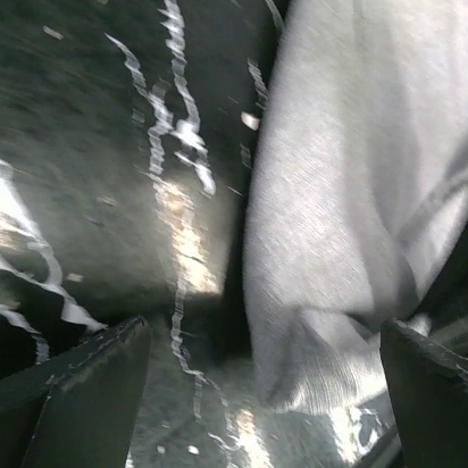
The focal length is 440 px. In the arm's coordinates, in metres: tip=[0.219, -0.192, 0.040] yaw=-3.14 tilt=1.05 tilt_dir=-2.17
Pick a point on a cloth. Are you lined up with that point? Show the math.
Cloth: pixel (386, 120)
Spot straight below the gripper: (208, 316)
Gap right in the image ≈ 0.110 m
Gap up in the image ≈ 0.096 m
Image right, in the arm's axes = (cos(yaw), sin(yaw)) = (cos(-3.14), sin(-3.14)) = (-1.000, -0.002)
Image up, in the arm's axes = (-sin(yaw), cos(yaw)) = (0.002, -1.000)
Move = gap right × image right + gap up × image up = 0.110 × (-1.000, -0.002) + 0.096 × (0.002, -1.000) = (-0.110, -0.096) m
Target = tip + move = (0.219, -0.192) + (-0.110, -0.096) = (0.109, -0.288) m
Distance to move = √((-0.110)² + (-0.096)²) = 0.146 m
Lined up (within 0.02 m)? 0.146 ≥ 0.02, so no
